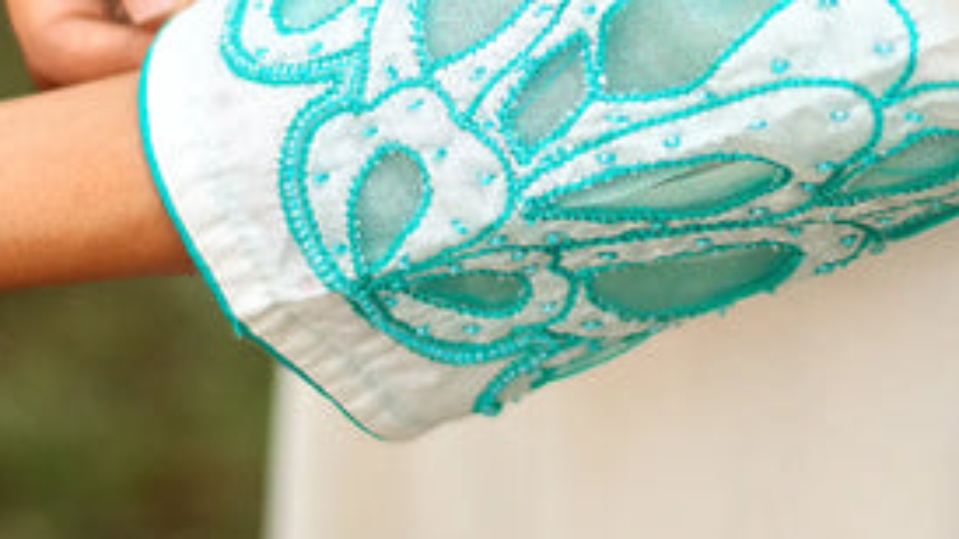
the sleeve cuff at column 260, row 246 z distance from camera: 860 mm
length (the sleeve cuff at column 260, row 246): 120 mm
